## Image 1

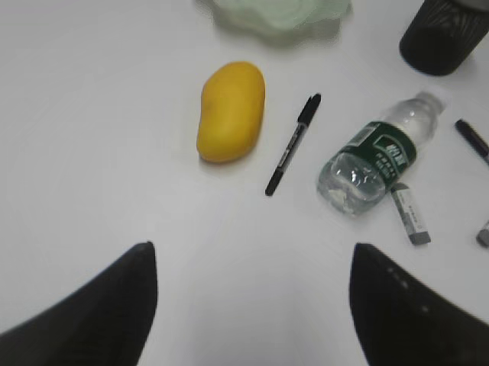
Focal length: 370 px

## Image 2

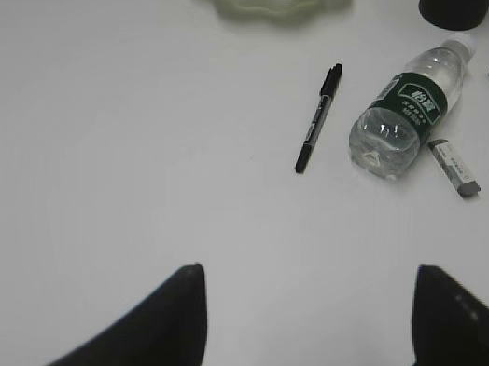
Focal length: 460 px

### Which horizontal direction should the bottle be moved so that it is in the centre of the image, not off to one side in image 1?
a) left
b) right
a)

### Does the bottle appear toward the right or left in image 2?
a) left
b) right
b)

